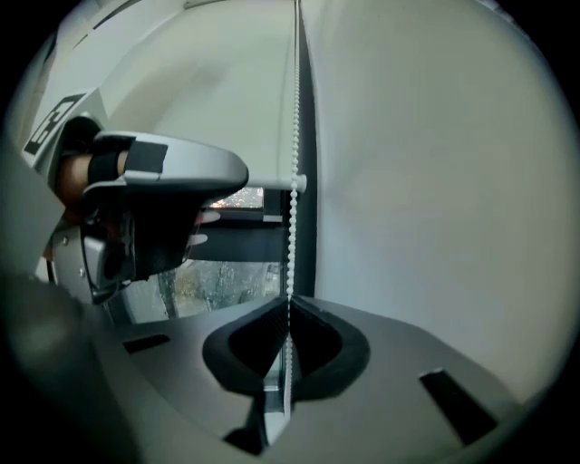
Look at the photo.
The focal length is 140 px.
The depth at the point at (254, 227) is 23.3 centimeters.
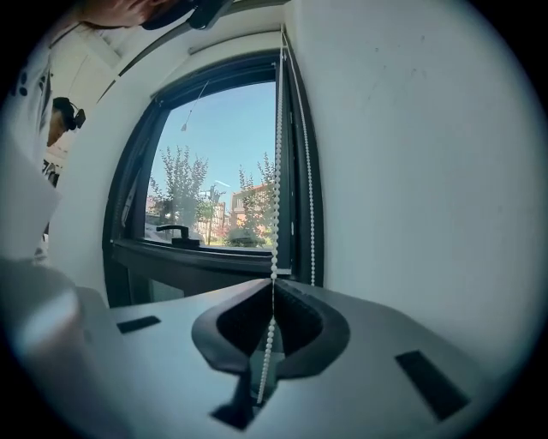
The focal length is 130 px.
The depth at the point at (260, 318) is 8.2 centimeters.
